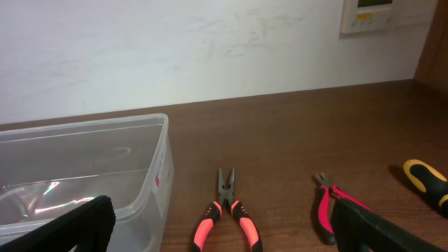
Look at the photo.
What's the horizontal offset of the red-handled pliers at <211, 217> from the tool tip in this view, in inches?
left: 0.6
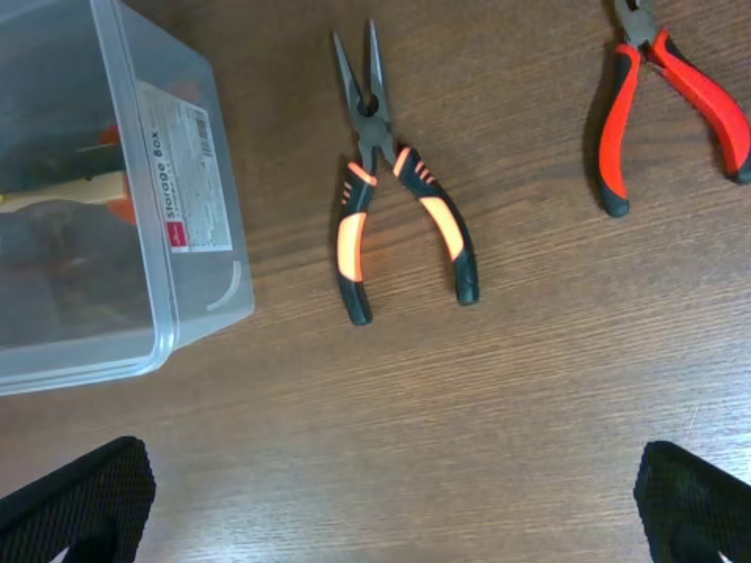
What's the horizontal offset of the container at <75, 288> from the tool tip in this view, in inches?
left: 8.9
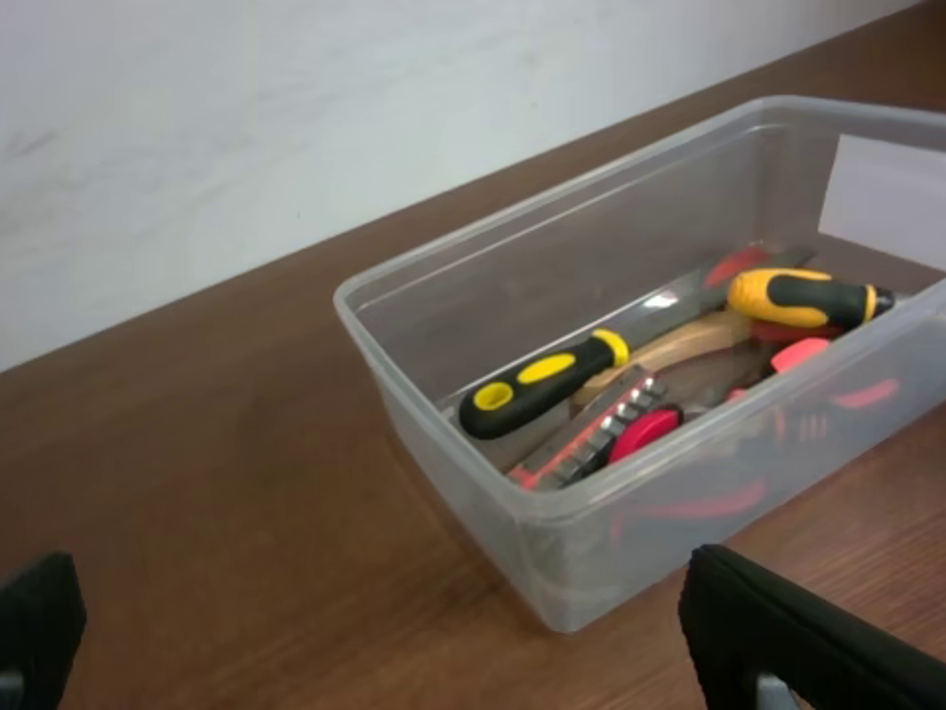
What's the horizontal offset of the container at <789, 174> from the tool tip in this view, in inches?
right: 10.0
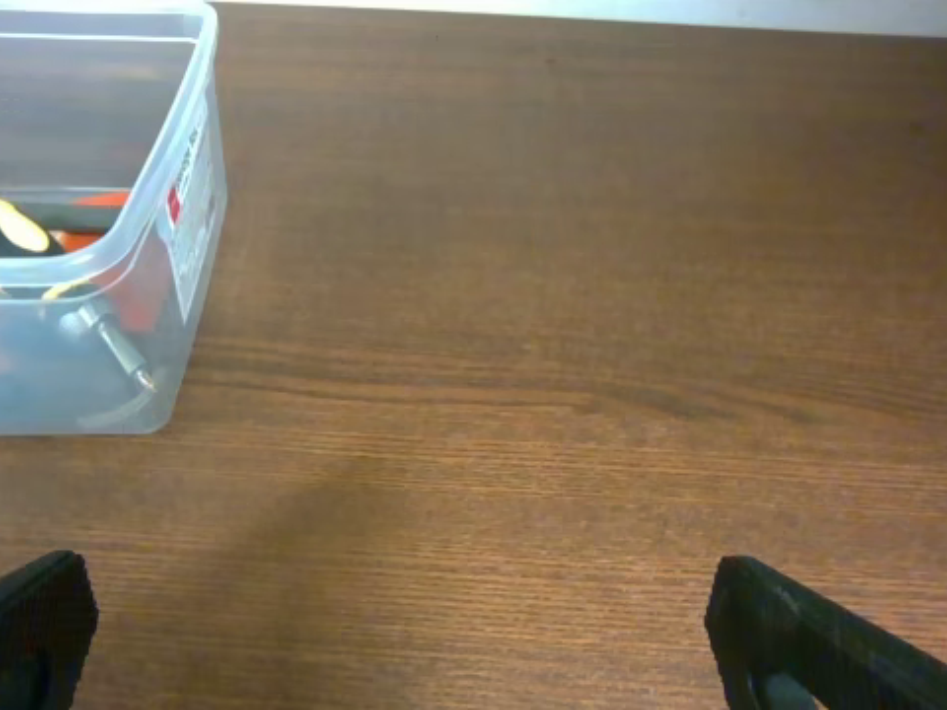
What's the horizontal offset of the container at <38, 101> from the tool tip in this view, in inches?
left: 7.0
